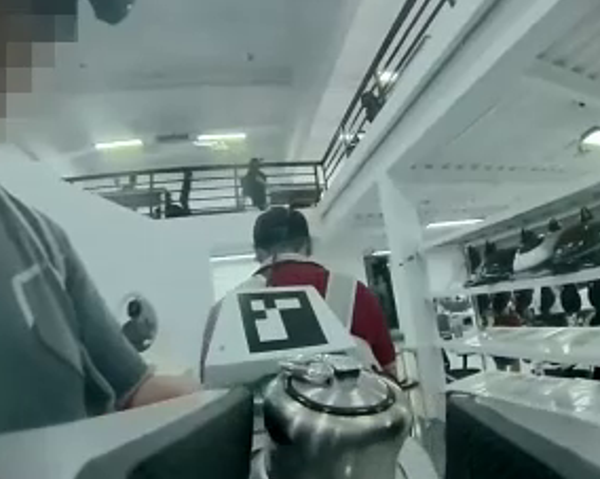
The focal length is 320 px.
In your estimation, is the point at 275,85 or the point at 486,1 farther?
the point at 275,85

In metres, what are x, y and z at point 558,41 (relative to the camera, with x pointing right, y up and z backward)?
(1.696, 1.361, -1.517)

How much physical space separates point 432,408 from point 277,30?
5.219 meters

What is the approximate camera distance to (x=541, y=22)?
111.3 centimetres

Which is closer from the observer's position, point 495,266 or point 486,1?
point 486,1

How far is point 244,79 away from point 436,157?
3.782 meters

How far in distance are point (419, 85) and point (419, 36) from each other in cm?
75.9

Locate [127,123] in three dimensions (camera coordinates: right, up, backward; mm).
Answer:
(-3652, 2399, -6222)

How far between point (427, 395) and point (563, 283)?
5.620 ft

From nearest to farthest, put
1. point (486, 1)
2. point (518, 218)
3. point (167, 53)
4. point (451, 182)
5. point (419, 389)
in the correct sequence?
point (486, 1)
point (518, 218)
point (419, 389)
point (451, 182)
point (167, 53)

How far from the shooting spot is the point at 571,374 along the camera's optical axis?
1849 mm

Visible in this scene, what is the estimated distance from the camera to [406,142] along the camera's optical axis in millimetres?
2531

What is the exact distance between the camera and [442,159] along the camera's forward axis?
348.5 cm

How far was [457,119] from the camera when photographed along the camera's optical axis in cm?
207.8

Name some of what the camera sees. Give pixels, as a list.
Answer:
- lid [328, 425]

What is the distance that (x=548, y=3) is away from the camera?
1022 millimetres

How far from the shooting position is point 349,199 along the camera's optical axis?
13.632 feet

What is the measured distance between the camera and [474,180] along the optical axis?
3.801 meters
